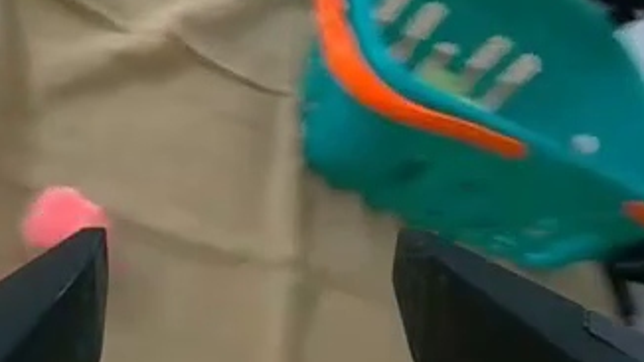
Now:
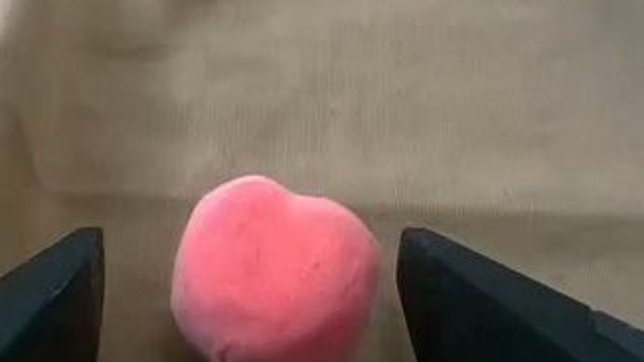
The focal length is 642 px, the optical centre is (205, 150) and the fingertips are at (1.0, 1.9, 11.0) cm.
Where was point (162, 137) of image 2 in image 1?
[30, 159]
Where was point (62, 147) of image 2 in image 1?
out of view
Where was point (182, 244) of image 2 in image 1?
[29, 209]
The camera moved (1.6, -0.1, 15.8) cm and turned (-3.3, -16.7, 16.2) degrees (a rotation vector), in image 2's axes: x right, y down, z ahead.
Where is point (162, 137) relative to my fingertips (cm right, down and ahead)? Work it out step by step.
In image 1: (30, 159)
Lens distortion: small
With the camera's turn undone = (30, 159) rotated by (3.3, 16.7, -16.2) degrees = (223, 143)
Parallax in x = 223 - 162 = 61 px
Pixels from centre = 223 - 205 = 18 px
Depth = (focal length * move right - pixels from centre * move ahead) / parallax = (642 * 1.6 - 18 * 15.8) / 61 = (1027.2 - 284.4) / 61 = 742.8 / 61 = 12.2 cm
Right of the camera = (x - centre x) * depth / focal length = (162 - 205) * 12.2 / 642 = -0.8 cm
Down from the camera = (y - centre y) * depth / focal length = (137 - 150) * 12.2 / 642 = -0.2 cm
Offset = (right, down, depth) - fingertips = (-0.8, -0.2, 12.2) - (1.0, 1.9, 11.0) = (-1.8, -2.1, 1.2) cm
Between the fingers? no
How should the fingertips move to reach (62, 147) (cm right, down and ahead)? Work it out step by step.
In image 1: out of view, so can't triangulate
Depth by eye: about 11.7 cm
Right of the camera = (x - centre x) * depth / focal length = (62 - 205) * 11.7 / 642 = -2.6 cm
Down from the camera = (y - centre y) * depth / focal length = (147 - 150) * 11.7 / 642 = -0.1 cm
Offset = (right, down, depth) - fingertips = (-2.6, -0.1, 11.7) - (1.0, 1.9, 11.0) = (-3.6, -2.0, 0.7) cm
Between the fingers? maybe
